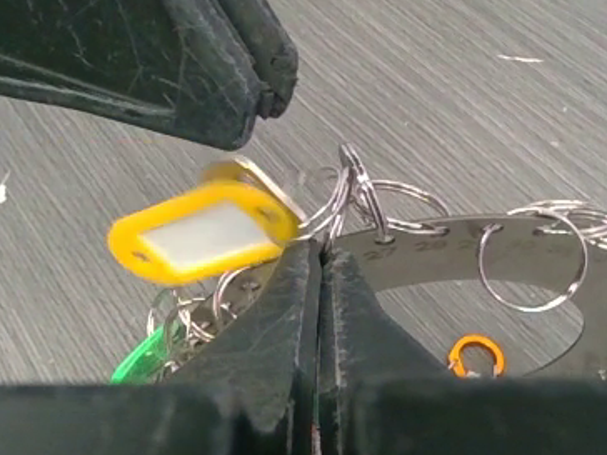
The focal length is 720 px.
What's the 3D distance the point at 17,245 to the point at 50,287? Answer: I'd say 3.2cm.
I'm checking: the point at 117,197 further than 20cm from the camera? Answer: yep
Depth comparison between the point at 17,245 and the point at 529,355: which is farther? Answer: I think the point at 17,245.
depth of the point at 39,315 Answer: Maybe 34.3cm.
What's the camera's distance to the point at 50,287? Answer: Looks like 35.1cm.
